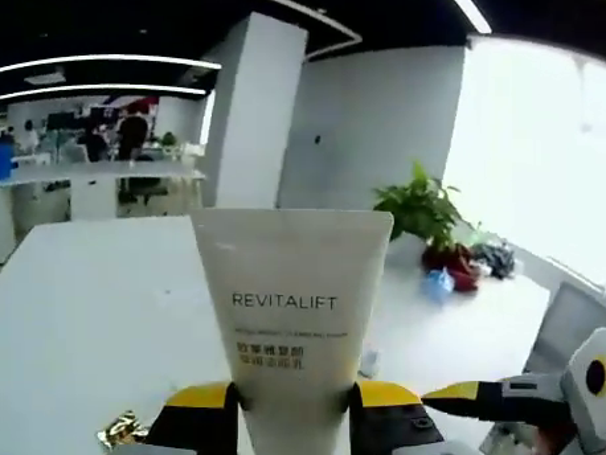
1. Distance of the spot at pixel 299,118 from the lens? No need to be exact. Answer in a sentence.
The spot at pixel 299,118 sits 3.6 m from the camera.
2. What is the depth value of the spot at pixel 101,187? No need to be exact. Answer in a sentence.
The camera depth at the spot at pixel 101,187 is 1.8 m.
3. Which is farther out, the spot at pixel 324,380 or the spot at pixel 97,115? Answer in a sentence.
Measured from the camera, the farther of the spot at pixel 324,380 and the spot at pixel 97,115 is the spot at pixel 97,115.
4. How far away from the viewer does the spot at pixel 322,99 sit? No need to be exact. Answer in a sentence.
From the viewpoint of this photo, the spot at pixel 322,99 is 3.2 m away.
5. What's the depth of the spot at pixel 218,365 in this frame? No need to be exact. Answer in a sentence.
The z-distance from the camera to the spot at pixel 218,365 is 0.4 m.
